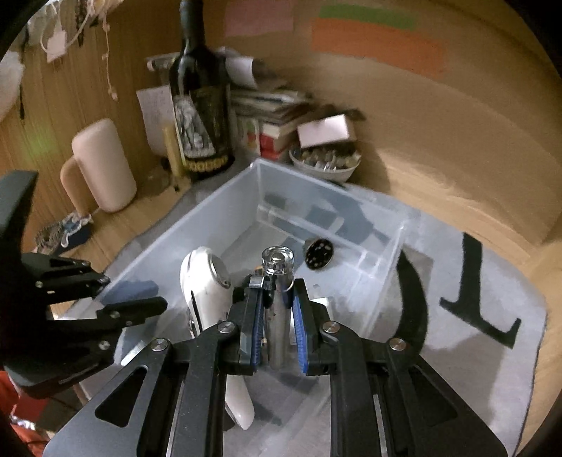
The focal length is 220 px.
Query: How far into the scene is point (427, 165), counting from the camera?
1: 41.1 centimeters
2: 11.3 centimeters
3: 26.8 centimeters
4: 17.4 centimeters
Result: 3: 26.8 centimeters
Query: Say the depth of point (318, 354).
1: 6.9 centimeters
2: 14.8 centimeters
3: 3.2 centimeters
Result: 1: 6.9 centimeters
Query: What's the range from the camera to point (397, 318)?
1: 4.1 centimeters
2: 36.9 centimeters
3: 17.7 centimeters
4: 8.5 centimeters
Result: 3: 17.7 centimeters
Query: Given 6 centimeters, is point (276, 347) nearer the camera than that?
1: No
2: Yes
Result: 1: No
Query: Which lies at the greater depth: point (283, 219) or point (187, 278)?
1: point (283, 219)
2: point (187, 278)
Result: 1: point (283, 219)
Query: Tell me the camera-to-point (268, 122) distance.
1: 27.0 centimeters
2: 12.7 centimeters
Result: 1: 27.0 centimeters
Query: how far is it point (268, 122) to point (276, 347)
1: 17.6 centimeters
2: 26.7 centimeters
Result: 2: 26.7 centimeters
